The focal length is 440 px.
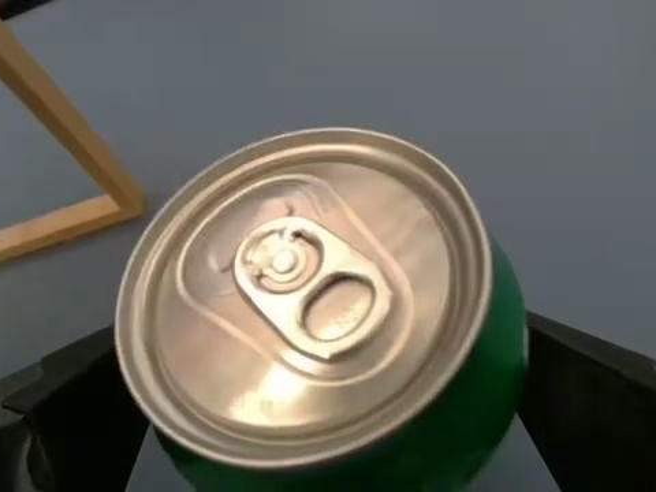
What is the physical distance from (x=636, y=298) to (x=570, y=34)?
176mm

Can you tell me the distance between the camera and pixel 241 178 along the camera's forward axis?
0.089 metres

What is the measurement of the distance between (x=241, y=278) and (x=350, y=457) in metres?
0.033

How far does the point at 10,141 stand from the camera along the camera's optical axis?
359 millimetres

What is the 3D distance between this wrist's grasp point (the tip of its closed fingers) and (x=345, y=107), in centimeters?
19.8

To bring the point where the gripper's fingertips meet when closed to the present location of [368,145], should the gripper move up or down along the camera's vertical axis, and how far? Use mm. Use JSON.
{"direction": "up", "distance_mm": 40}

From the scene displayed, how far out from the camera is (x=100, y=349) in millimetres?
77

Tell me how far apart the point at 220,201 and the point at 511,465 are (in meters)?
0.125

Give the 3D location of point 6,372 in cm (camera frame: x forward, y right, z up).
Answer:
(20.9, -16.4, -6.4)

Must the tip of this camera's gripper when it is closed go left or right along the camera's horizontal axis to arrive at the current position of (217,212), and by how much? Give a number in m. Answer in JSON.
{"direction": "left", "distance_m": 0.022}

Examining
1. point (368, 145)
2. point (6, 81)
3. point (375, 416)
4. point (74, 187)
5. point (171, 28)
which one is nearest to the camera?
point (375, 416)

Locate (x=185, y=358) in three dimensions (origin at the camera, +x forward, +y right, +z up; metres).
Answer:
(0.074, -0.025, -0.019)

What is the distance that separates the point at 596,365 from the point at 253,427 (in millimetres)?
58

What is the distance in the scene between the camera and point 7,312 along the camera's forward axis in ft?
0.770

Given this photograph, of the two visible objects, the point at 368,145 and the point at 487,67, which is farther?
the point at 487,67

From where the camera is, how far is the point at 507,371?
0.258 ft

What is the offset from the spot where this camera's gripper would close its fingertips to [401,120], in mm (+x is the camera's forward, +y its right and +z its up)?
(147, 41, 91)

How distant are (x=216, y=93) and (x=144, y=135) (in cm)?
6.2

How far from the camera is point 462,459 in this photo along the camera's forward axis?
0.075 metres

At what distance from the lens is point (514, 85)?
0.830 ft

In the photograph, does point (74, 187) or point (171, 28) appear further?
point (171, 28)

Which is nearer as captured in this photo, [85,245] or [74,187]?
[85,245]

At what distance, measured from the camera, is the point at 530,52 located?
0.266 meters

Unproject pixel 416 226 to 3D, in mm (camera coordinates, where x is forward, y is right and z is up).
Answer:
(78, 15, 3)

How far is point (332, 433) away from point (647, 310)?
150mm

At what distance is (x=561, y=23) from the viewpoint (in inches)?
10.87

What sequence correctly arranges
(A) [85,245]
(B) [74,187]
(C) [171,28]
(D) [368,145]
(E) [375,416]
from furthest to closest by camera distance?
(C) [171,28] → (B) [74,187] → (A) [85,245] → (D) [368,145] → (E) [375,416]
